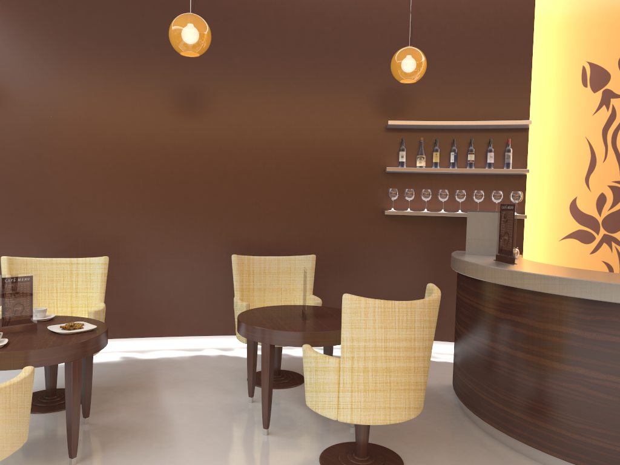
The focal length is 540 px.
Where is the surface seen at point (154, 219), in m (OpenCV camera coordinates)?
(-1.52, -0.13, 5.22)

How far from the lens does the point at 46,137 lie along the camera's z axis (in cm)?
491

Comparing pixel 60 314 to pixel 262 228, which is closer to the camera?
pixel 60 314

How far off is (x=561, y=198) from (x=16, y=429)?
212 inches

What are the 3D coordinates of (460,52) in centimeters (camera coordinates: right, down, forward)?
(148, -177, 529)

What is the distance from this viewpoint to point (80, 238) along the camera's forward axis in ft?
16.6

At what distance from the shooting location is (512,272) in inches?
124

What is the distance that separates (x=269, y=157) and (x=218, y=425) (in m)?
2.77

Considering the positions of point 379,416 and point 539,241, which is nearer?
point 379,416

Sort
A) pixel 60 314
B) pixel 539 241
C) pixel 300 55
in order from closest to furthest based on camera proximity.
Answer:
pixel 60 314 < pixel 300 55 < pixel 539 241

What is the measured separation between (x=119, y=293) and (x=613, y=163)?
202 inches

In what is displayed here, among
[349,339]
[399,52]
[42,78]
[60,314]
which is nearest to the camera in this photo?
[349,339]

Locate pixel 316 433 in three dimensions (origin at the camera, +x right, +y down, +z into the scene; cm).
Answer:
(4, 128, 340)

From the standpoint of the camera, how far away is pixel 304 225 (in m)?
5.47

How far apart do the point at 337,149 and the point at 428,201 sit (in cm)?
106

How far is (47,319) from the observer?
3345 mm

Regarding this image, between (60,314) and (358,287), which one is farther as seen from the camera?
(358,287)

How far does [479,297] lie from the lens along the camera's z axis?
3536 millimetres

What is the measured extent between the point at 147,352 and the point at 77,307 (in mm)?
1179

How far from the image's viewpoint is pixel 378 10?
211 inches

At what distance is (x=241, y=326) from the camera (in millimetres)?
3485

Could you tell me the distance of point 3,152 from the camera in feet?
15.7

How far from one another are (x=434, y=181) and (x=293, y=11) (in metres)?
2.20
